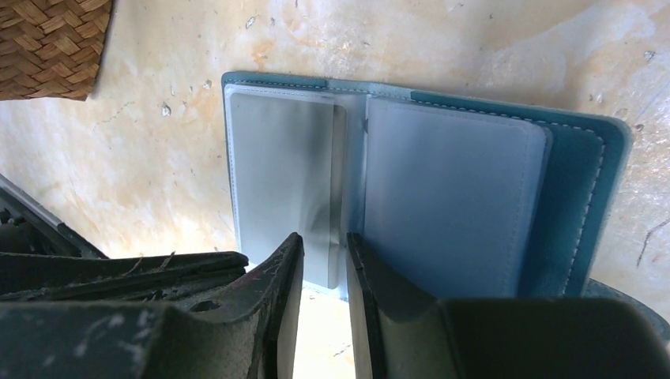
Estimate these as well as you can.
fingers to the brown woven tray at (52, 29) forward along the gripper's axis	4.1 in
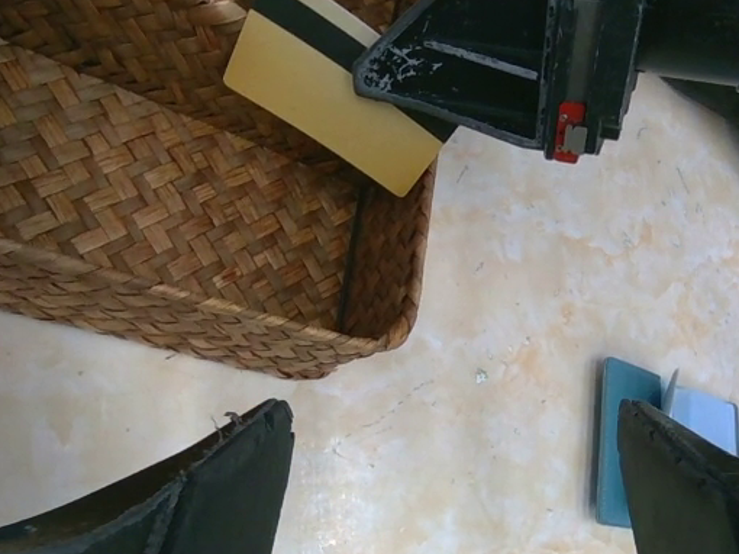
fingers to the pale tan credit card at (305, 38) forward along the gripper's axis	5.8 in
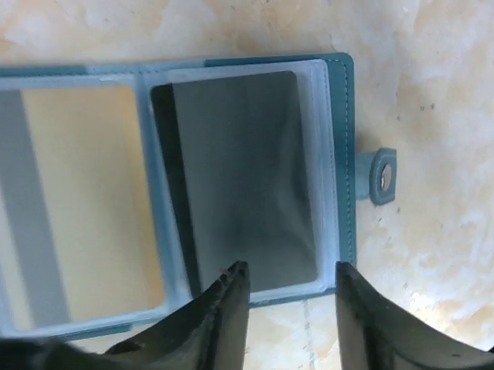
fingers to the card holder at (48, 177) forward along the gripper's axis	1.1 in
